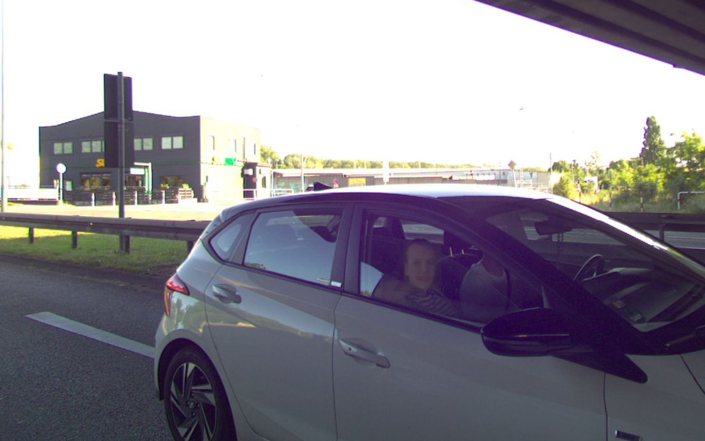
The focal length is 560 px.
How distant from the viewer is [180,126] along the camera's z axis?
4847cm

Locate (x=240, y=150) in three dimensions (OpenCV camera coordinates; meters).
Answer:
(-10.86, -6.68, 53.96)

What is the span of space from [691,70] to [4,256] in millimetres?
19439

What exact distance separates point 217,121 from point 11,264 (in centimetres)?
4012

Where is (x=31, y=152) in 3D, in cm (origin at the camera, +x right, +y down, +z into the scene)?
(-3790, -798, 6703)

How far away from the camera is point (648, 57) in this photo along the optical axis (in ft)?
49.7

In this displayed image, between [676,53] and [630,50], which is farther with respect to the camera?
[676,53]

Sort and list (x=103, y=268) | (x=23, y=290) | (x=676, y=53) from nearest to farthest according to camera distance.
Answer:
(x=23, y=290) → (x=103, y=268) → (x=676, y=53)

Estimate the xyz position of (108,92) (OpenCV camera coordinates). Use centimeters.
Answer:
(-480, -248, 1102)

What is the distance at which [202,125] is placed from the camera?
48.3 meters

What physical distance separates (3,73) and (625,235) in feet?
72.3

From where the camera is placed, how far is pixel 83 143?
52378 millimetres

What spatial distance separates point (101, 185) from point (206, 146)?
1122cm

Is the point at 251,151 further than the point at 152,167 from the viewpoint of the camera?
Yes

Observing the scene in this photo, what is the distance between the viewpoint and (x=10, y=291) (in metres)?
8.28

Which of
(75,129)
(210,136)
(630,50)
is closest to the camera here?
(630,50)

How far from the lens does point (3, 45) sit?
19.3 metres

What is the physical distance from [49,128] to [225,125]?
1707 cm

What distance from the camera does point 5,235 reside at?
1599 cm

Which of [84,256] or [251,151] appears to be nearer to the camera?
[84,256]

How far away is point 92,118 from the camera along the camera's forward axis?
51.6 metres

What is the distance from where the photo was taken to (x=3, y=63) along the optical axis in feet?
63.7

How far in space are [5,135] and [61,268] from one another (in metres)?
12.4
